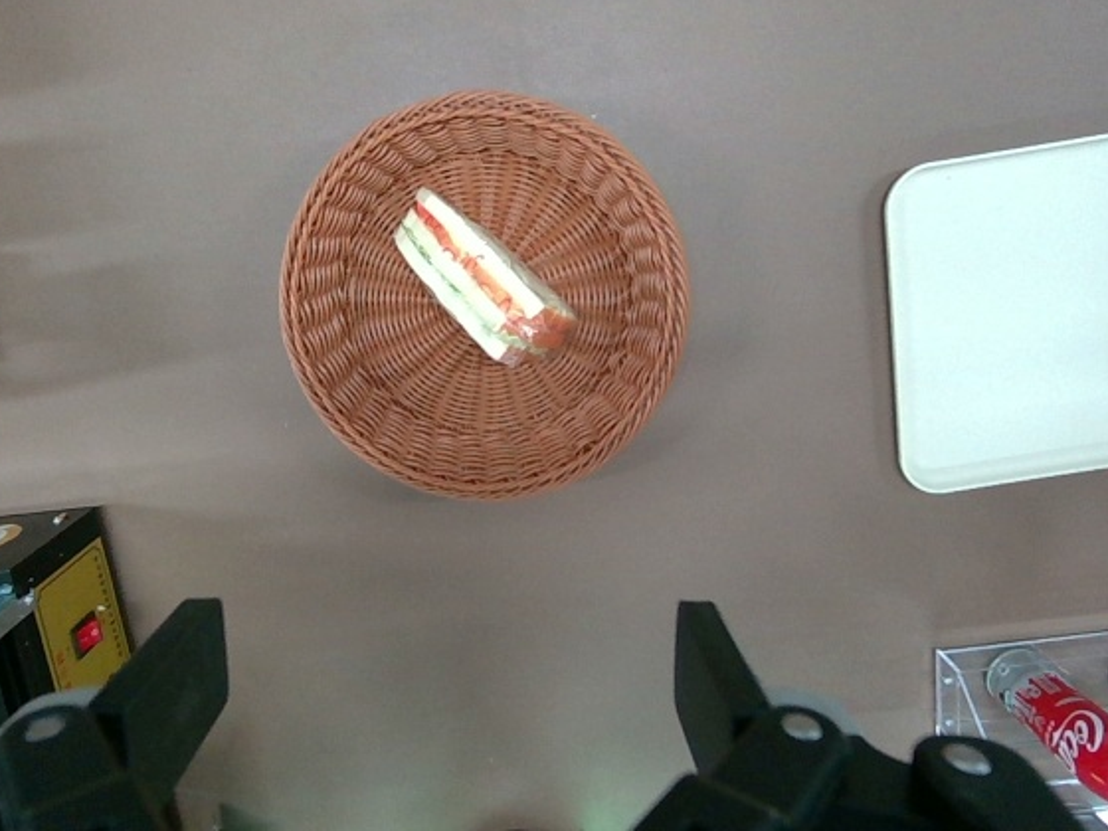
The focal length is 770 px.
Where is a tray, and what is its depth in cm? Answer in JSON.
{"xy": [1023, 317], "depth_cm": 60.1}
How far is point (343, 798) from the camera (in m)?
0.700
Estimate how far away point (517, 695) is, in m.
0.678
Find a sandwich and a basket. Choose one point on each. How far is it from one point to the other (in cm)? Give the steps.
Sandwich: pixel (479, 279), depth ≈ 49.5 cm
Basket: pixel (351, 359), depth ≈ 59.7 cm
Gap in the image plane ≈ 11.6 cm
Depth gap = 59.7 - 49.5 = 10.2 cm
Distance = √(gap in the image plane² + depth gap²) = √(11.6² + 10.2²) = 15.4 cm
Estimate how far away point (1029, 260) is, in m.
0.592
